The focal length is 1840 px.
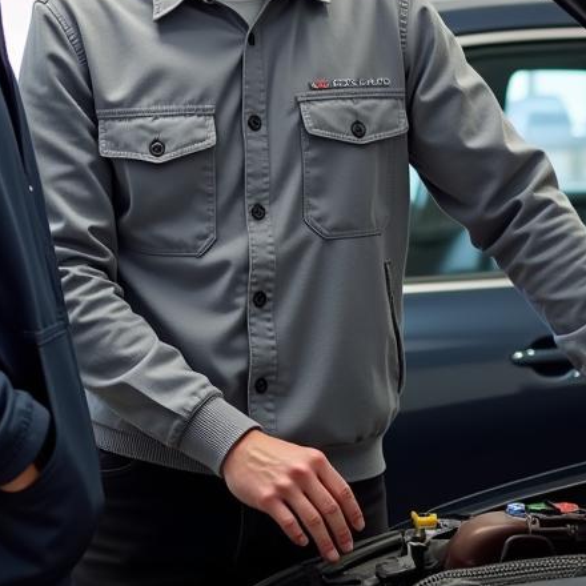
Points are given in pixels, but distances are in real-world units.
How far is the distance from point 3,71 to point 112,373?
1.65 ft

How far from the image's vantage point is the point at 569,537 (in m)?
2.28

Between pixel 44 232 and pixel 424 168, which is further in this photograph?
pixel 424 168

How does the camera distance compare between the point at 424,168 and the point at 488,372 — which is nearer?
the point at 424,168

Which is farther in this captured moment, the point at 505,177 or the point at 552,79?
the point at 552,79

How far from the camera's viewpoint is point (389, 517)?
3.20m

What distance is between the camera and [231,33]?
243cm

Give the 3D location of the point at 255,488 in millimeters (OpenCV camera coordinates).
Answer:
(-44, 223, 2130)

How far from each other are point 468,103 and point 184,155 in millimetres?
404

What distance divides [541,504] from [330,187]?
491 millimetres

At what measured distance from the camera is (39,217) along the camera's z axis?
1.89 meters

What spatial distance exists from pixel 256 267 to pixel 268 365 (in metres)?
0.13

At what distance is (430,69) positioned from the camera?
98.3 inches

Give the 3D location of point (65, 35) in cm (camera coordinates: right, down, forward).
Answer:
(-30, -34, 242)

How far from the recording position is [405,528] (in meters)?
2.40

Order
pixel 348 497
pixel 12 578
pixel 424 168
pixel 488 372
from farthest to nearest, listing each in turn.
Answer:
pixel 488 372
pixel 424 168
pixel 348 497
pixel 12 578

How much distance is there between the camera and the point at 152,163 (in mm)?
2365

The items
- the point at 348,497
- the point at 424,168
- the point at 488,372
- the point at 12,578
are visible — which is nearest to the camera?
the point at 12,578

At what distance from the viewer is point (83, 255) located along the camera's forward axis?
2.32 m

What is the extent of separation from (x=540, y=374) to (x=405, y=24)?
1.03m

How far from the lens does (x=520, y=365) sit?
334 centimetres

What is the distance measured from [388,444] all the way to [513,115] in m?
0.81

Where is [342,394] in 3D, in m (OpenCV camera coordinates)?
(0.06, 0.13, 2.39)
